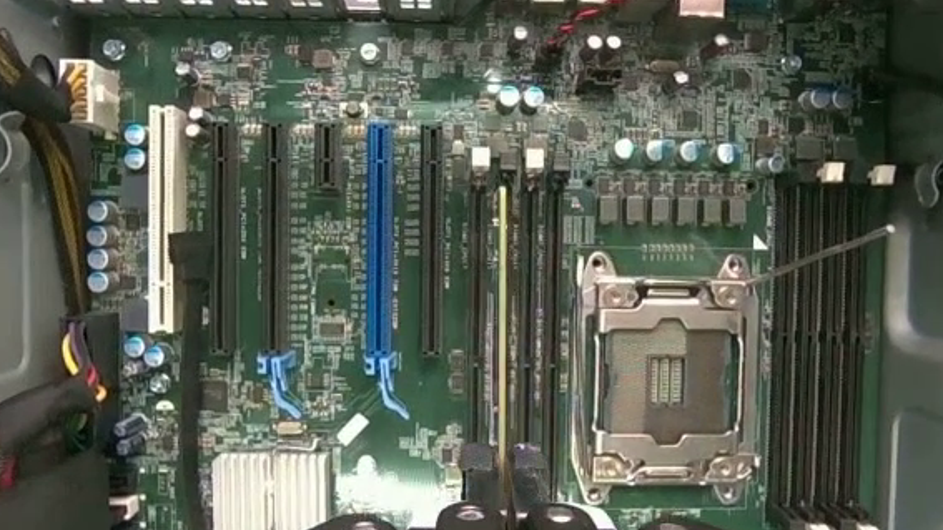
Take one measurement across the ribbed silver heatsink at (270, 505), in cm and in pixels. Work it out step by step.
Actual size ≈ 4.7 cm
Endpoints: (212, 505), (333, 505)
Apparent size = 333 - 212 = 121 px
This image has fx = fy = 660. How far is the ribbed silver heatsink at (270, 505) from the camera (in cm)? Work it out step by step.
Distance from the camera = focal length · actual size / apparent size = 660 · 4.7 / 121 = 25.6 cm
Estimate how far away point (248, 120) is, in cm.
26.0
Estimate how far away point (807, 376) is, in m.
0.266
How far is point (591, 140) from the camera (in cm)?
26.4
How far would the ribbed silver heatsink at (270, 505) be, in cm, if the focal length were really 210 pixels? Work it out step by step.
Distance from the camera = focal length · actual size / apparent size = 210 · 4.7 / 121 = 8.2 cm
